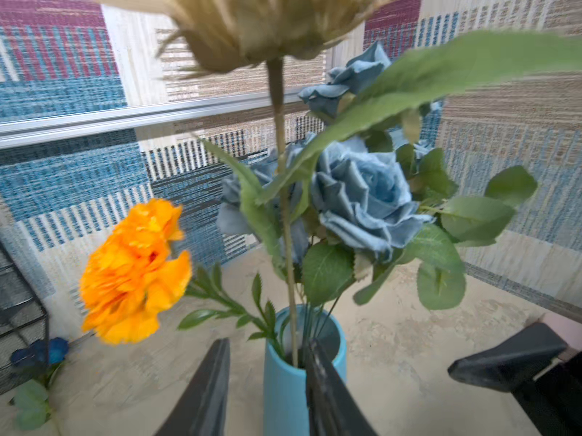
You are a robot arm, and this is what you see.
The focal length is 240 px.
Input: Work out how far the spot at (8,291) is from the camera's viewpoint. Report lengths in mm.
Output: 362 millimeters
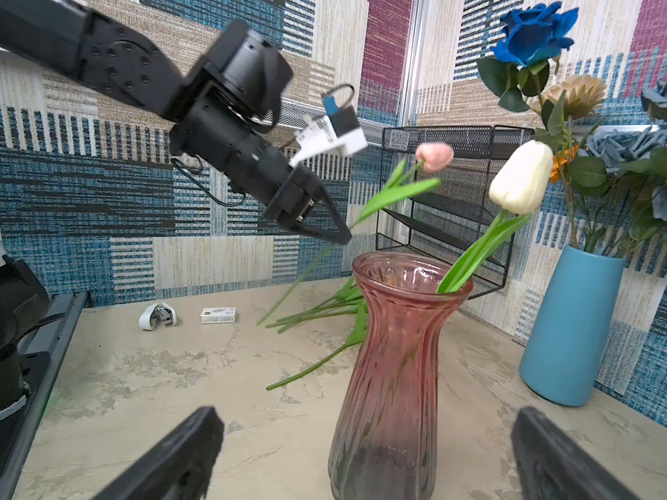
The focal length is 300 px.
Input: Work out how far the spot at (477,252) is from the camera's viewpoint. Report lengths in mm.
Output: 216 millimeters
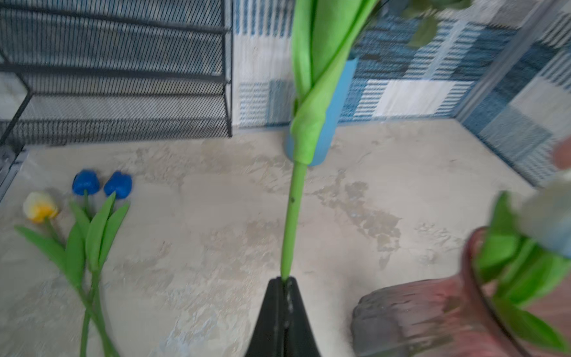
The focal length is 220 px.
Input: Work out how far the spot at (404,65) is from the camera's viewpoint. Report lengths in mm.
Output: 570 millimeters
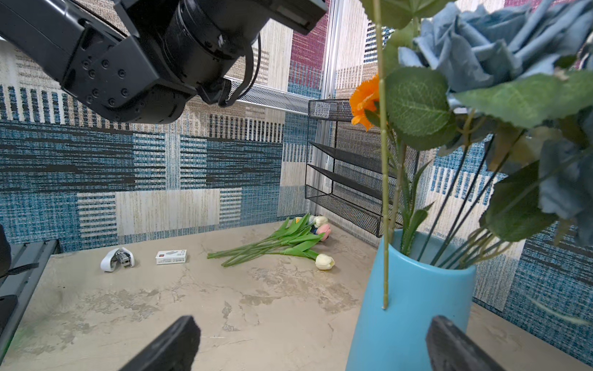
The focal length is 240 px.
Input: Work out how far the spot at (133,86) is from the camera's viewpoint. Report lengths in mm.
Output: 204 millimeters
